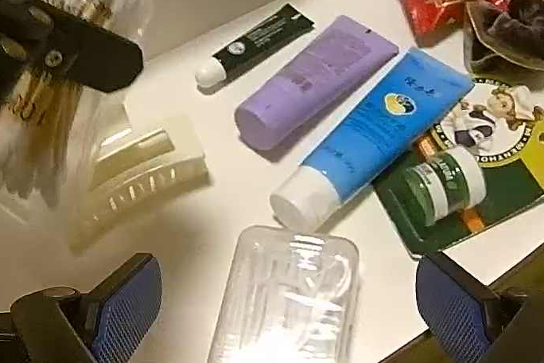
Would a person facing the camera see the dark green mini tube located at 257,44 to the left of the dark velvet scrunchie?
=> no
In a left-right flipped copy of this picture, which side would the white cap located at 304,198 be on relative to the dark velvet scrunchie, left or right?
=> right
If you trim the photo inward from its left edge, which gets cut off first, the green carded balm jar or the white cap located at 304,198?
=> the white cap
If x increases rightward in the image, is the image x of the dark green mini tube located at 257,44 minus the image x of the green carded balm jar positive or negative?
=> negative
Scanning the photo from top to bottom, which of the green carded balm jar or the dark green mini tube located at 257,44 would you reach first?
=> the dark green mini tube
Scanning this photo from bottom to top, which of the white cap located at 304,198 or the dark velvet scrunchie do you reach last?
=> the dark velvet scrunchie
